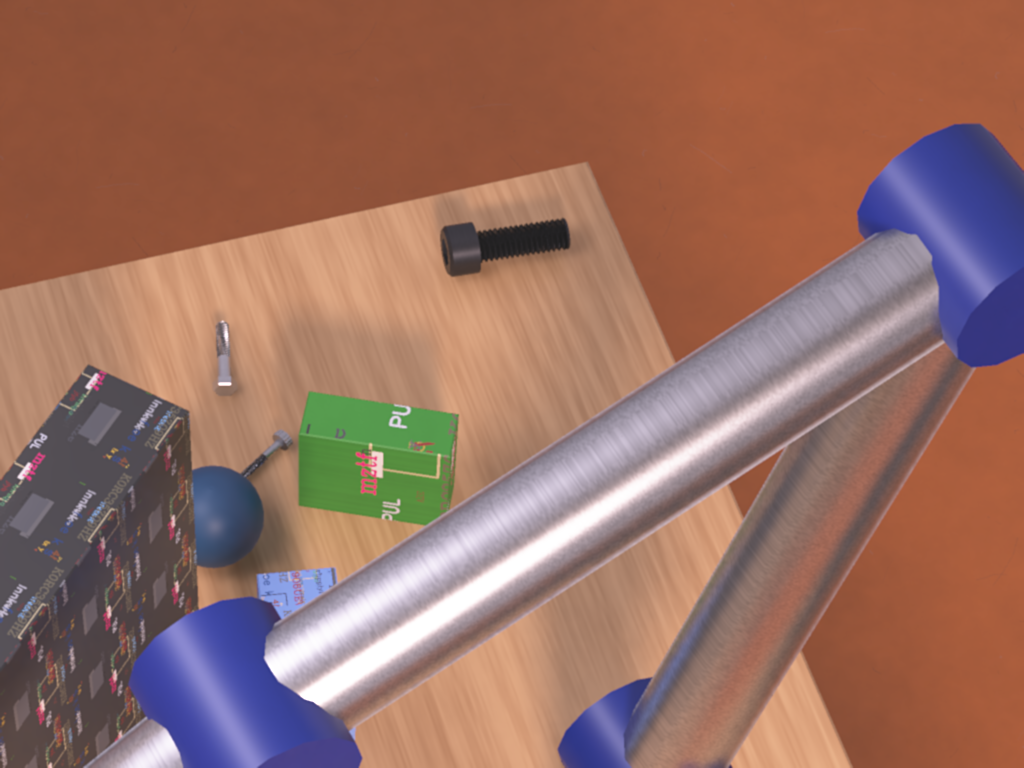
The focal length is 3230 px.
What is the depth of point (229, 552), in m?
1.772
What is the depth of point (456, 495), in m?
1.841
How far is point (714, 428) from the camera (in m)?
1.247
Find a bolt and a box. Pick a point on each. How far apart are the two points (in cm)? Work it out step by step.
Bolt: at (223, 362), depth ≈ 187.6 cm
Box: at (376, 458), depth ≈ 178.1 cm
Gap across the image ≈ 10.7 cm
Depth gap = 187.6 - 178.1 = 9.5 cm
Total distance = √(gap across the image² + depth gap²) = √(10.7² + 9.5²) = 14.3 cm
